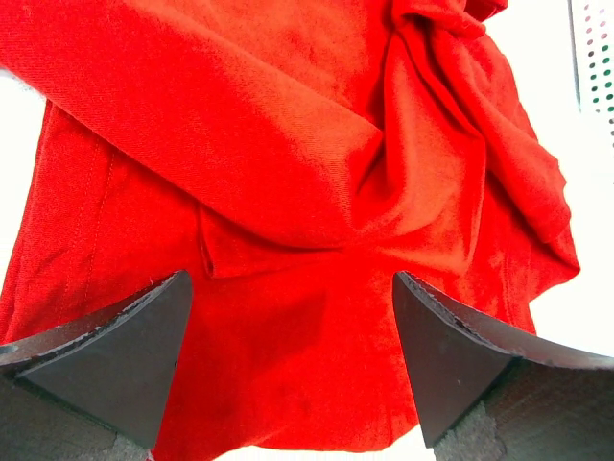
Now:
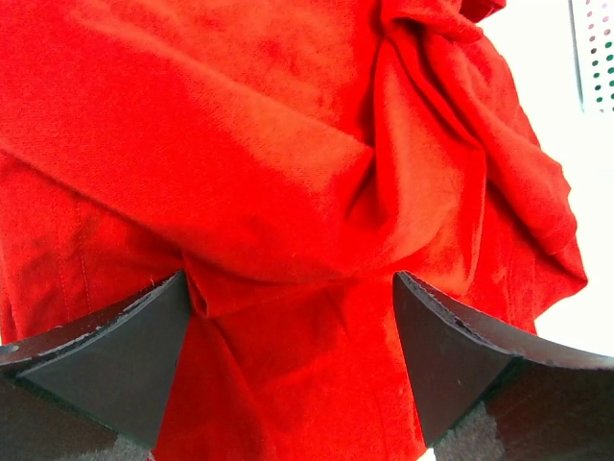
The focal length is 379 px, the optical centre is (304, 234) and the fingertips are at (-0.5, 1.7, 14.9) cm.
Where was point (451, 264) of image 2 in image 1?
[451, 245]
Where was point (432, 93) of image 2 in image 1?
[437, 85]
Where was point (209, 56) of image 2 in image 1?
[240, 40]
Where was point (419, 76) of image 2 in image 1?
[426, 68]
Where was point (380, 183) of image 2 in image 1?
[389, 162]
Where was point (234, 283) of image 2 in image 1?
[247, 245]
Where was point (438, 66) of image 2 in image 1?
[444, 60]
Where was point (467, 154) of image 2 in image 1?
[468, 143]
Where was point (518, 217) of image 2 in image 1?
[515, 206]
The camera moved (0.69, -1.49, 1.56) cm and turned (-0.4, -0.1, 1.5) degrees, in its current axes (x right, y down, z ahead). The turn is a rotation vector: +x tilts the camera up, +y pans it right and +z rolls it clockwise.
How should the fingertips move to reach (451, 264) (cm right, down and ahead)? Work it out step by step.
Match in image 1: (451, 245)
Lens distortion: small
Without the rotation = (451, 245) rotated by (0.4, 0.1, -1.5) degrees = (452, 238)
Shift in y = 238 − 264 = -26 px
Pixels from centre = 238 − 234 = 4 px
Depth = (focal length × move down − pixels from centre × move ahead) ÷ shift = (379 × (-1.49) − 4 × 1.56) ÷ (-26) = (-564.71 − 6.24) ÷ (-26) = -570.95 ÷ (-26) = 22.0 cm
Right of the camera = (x − centre x) × depth ÷ focal length = (451 − 304) × 22.0 ÷ 379 = 8.5 cm
Down from the camera = (y − centre y) × depth ÷ focal length = (264 − 234) × 22.0 ÷ 379 = 1.7 cm
From the fingertips = (right, down, depth) − fingertips = (8.5, 1.7, 22.0) − (-0.5, 1.7, 14.9) = (9.0, 0.0, 7.1) cm
Would closing now pinch that exact spot? no
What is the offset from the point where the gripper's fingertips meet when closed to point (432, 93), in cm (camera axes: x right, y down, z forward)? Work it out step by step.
Match in image 1: (437, 85)
Lens distortion: small
Without the rotation = (437, 85) rotated by (0.4, 0.1, -1.5) degrees = (434, 78)
Shift in y = 78 − 93 = -15 px
Pixels from centre = 78 − 234 = -156 px
Depth = (focal length × move down − pixels from centre × move ahead) ÷ shift = (379 × (-1.49) − (-156) × 1.56) ÷ (-15) = (-564.71 − (-243.36)) ÷ (-15) = -321.35 ÷ (-15) = 21.4 cm
Right of the camera = (x − centre x) × depth ÷ focal length = (432 − 304) × 21.4 ÷ 379 = 7.2 cm
Down from the camera = (y − centre y) × depth ÷ focal length = (93 − 234) × 21.4 ÷ 379 = -8.0 cm
From the fingertips = (right, down, depth) − fingertips = (7.2, -8.0, 21.4) − (-0.5, 1.7, 14.9) = (7.7, -9.7, 6.5) cm
Would closing now pinch that exact spot? no
